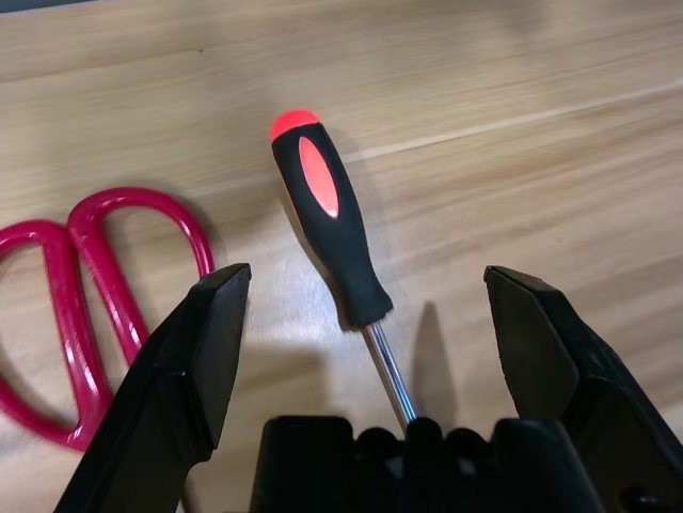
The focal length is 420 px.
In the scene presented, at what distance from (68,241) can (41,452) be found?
0.073 metres

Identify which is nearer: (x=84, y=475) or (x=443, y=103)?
(x=84, y=475)

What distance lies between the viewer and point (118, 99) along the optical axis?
0.572 ft

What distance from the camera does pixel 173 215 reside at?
0.161 metres

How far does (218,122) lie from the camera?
177mm

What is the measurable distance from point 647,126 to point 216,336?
0.217m

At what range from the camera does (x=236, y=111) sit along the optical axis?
179 mm

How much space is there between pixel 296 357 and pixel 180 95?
0.391 feet

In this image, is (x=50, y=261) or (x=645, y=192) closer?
(x=50, y=261)

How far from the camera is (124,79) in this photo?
0.580ft

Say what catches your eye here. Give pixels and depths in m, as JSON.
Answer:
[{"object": "scissors", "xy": [70, 321], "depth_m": 0.148}, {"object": "screwdriver", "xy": [330, 230], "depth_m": 0.154}]

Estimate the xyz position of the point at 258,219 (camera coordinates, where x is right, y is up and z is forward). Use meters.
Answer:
(-0.033, 0.016, 0.170)

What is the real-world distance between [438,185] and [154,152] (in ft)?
0.388

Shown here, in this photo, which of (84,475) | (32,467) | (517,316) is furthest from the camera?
(32,467)

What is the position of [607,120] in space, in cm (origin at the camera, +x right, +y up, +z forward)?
(12.6, 6.5, 19.7)

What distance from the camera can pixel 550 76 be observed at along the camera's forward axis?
0.199 metres

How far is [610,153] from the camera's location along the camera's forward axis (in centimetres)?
19.3

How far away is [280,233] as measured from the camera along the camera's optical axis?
0.555ft
